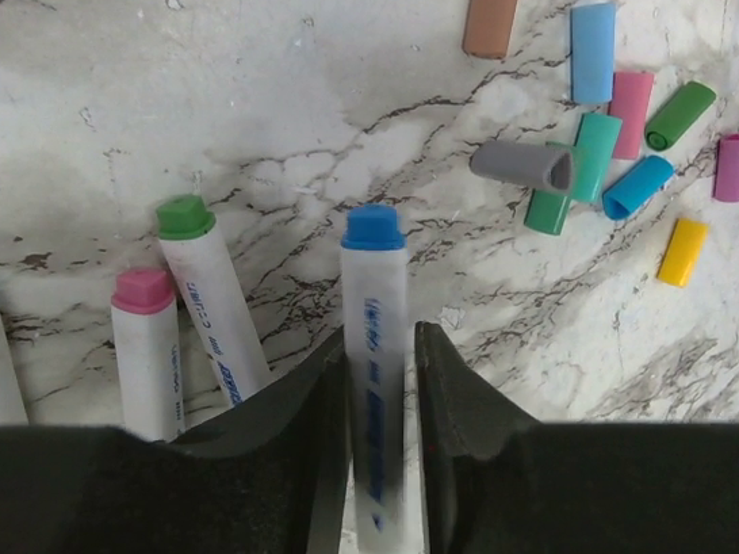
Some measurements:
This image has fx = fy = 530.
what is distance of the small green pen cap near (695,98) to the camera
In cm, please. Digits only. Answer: 20.7
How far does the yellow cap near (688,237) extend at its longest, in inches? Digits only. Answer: 1.2
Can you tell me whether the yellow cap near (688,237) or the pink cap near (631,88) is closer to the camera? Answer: pink cap
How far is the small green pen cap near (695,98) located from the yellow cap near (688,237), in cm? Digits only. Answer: 6.3
